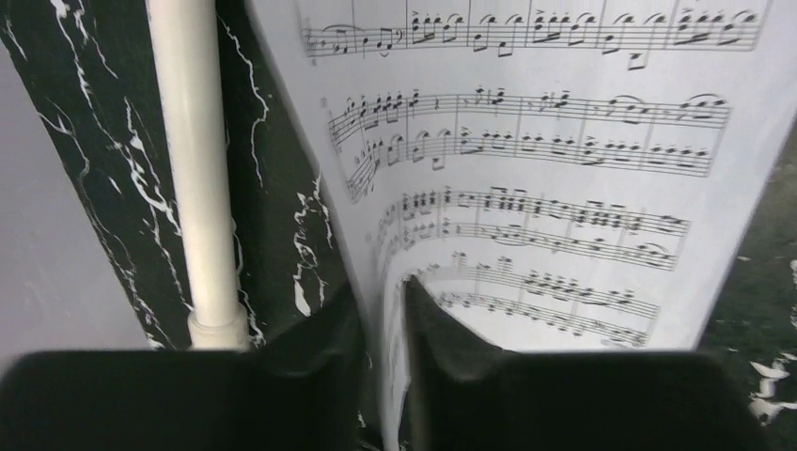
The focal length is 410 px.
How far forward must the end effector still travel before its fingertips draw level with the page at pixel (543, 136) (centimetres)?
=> 5.0
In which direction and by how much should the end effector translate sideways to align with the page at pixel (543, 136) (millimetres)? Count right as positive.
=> 63
